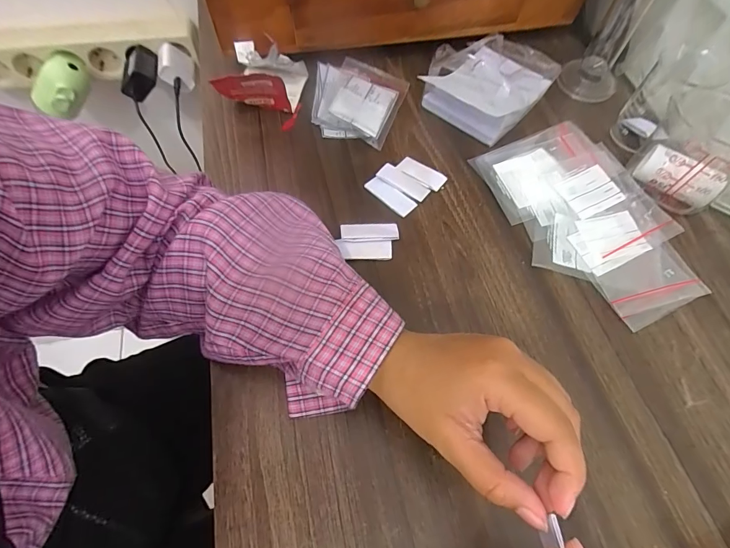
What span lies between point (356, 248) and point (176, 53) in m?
0.432

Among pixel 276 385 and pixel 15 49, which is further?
pixel 15 49

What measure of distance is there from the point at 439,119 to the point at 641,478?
33.0 cm

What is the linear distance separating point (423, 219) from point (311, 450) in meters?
0.196

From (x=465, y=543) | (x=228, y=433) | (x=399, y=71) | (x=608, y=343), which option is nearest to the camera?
(x=465, y=543)

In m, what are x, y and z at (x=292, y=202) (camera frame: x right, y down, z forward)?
(-0.052, -0.052, 0.279)

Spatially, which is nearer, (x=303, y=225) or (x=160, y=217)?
(x=160, y=217)

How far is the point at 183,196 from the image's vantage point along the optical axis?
245 millimetres

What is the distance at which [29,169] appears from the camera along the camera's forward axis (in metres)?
0.190

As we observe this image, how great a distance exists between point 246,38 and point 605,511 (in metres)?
0.471

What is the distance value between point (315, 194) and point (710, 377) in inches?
12.76

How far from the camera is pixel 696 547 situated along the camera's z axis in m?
0.218

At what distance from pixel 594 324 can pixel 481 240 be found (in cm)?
10.3

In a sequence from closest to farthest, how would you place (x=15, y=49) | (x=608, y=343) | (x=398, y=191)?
(x=608, y=343) < (x=398, y=191) < (x=15, y=49)

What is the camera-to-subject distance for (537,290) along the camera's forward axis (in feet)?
0.968

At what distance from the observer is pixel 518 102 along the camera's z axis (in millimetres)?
337

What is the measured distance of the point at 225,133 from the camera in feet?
1.214

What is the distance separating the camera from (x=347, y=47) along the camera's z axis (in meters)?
0.400

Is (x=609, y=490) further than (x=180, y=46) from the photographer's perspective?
No

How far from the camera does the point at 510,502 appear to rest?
16.7 cm

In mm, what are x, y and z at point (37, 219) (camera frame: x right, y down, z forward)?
(-163, -27, 191)

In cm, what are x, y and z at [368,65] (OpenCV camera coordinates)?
(0.3, -21.3, 39.3)

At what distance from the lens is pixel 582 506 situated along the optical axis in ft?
0.743
